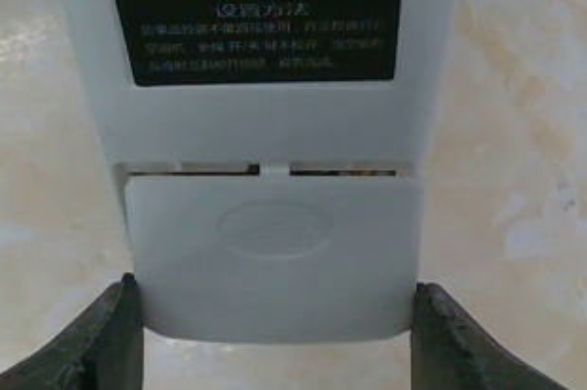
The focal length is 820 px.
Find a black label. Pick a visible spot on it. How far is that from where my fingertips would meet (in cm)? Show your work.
Where the fingertips would meet: at (281, 300), depth ≈ 14.9 cm
Black label: at (211, 35), depth ≈ 10.2 cm
Ahead = object depth - fingertip depth = 10.2 - 14.9 = -4.7 cm
Right of the fingertips ≈ -0.7 cm
Down from the fingertips ≈ -3.9 cm
Total distance = √(ahead² + right² + down²) = √((-4.7)² + (-0.7)² + (-3.9)²) = 6.1 cm
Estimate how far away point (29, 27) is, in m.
0.234
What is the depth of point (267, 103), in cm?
11.2
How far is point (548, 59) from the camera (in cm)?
26.9
